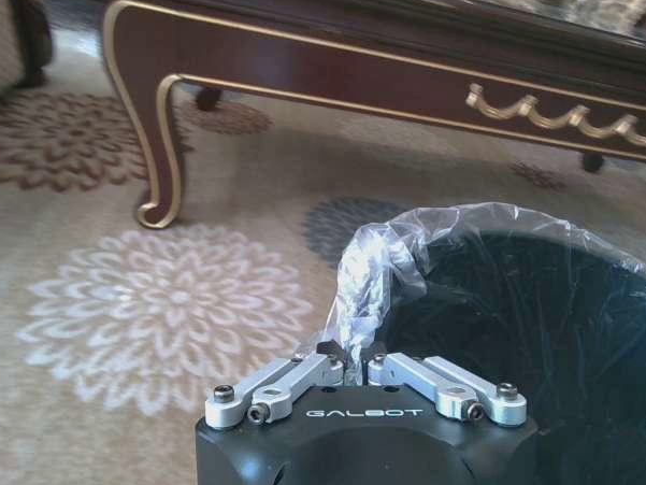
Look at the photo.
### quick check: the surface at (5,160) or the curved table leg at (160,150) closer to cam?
curved table leg at (160,150)

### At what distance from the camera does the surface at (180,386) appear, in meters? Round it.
0.59

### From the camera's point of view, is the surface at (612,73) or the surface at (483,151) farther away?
surface at (483,151)

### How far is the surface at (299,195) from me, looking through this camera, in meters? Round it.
1.09

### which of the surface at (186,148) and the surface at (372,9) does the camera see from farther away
surface at (186,148)

